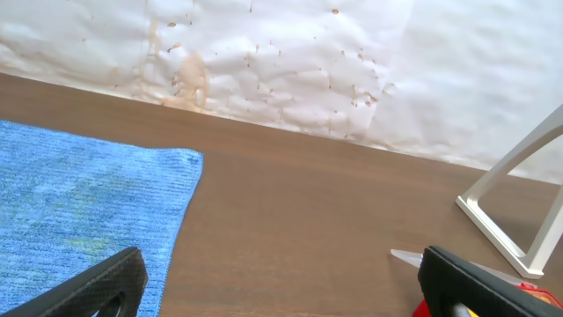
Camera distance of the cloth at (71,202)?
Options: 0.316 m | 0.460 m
0.316 m
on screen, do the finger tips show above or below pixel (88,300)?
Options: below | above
above
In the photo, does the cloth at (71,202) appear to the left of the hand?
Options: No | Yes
Yes
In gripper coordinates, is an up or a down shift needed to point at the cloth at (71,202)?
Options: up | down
down
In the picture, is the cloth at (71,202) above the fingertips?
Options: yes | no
yes
